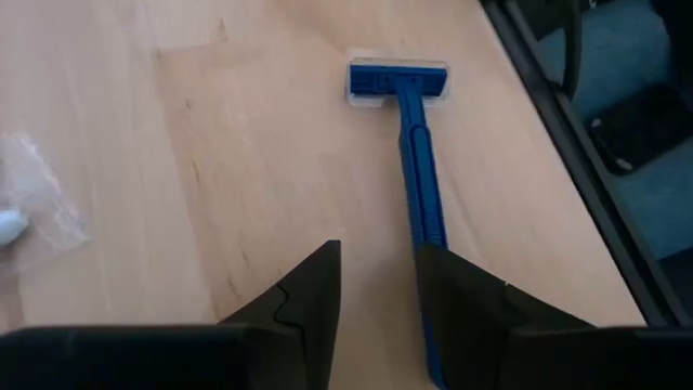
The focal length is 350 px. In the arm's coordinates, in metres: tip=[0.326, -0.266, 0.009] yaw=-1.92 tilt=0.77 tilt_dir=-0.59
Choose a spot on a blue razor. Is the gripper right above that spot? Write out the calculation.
Blue razor: at (417, 179)
Spot straight below the gripper: (373, 265)
Gap right in the image ~ 0.012 m
Gap up in the image ~ 0.028 m
Image right, in the arm's axes = (cos(yaw), sin(yaw)) = (cos(-1.92), sin(-1.92)) = (-0.342, -0.940)
Image up, in the arm's axes = (-sin(yaw), cos(yaw)) = (0.940, -0.342)
Move = gap right * image right + gap up * image up = 0.012 * (-0.342, -0.940) + 0.028 * (0.940, -0.342) = (0.022, -0.021) m
New position = tip + move = (0.326, -0.266) + (0.022, -0.021) = (0.348, -0.287) m
Distance to move = sqrt(0.022**2 + (-0.021)**2) = 0.030 m
Lined up (within 0.02 m)? 0.030 >= 0.02, so no
